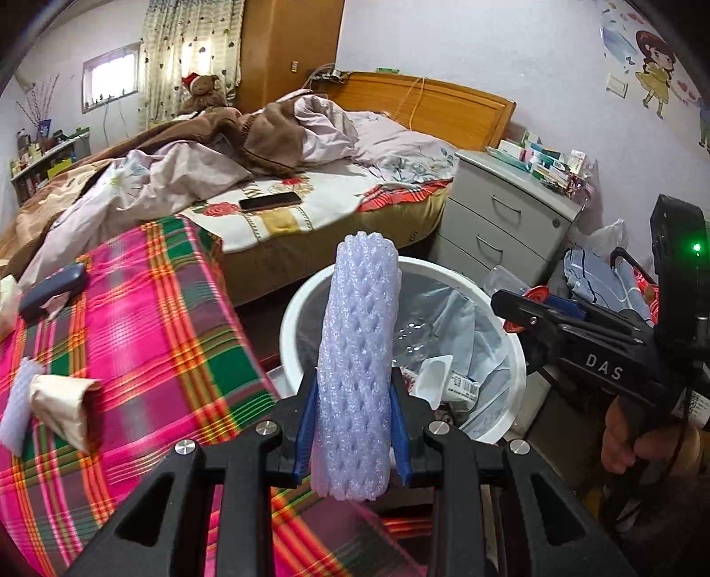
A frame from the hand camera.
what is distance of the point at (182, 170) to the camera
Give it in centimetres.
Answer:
55.8 centimetres
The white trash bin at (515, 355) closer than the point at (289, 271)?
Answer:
yes
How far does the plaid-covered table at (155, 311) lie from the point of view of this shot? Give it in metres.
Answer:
0.226 metres
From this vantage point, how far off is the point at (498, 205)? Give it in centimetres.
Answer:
65.0 centimetres
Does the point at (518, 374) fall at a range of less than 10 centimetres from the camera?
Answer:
no
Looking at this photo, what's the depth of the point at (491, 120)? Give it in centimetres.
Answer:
80.5 centimetres
